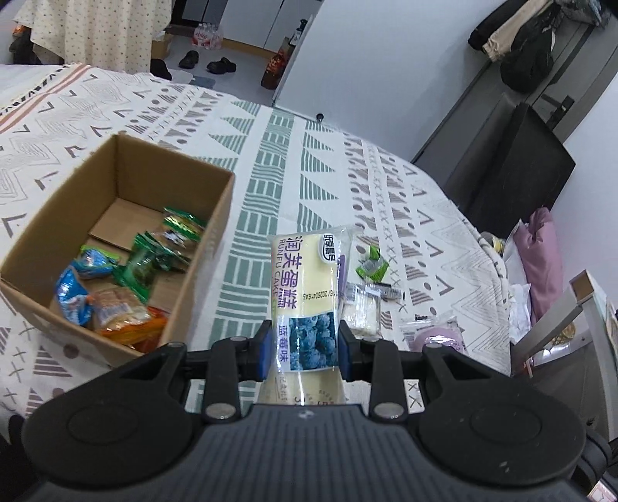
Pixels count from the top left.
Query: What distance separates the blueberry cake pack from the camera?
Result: Approx. 0.146 metres
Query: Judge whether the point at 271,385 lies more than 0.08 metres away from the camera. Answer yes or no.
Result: Yes
